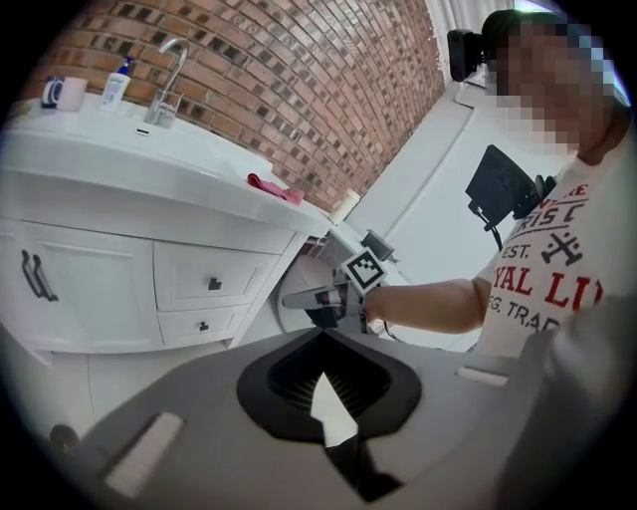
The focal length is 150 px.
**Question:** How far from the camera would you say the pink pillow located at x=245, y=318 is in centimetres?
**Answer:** I can't spot any pink pillow.

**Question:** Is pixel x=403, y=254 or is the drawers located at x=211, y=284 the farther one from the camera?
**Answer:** pixel x=403, y=254

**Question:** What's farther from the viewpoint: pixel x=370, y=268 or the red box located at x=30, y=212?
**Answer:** This photo doesn't show any red box.

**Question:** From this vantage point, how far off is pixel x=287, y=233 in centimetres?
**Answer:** 37.0 cm

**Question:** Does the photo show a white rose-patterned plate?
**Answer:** no

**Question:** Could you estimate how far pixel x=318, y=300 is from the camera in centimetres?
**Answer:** 25.7 cm

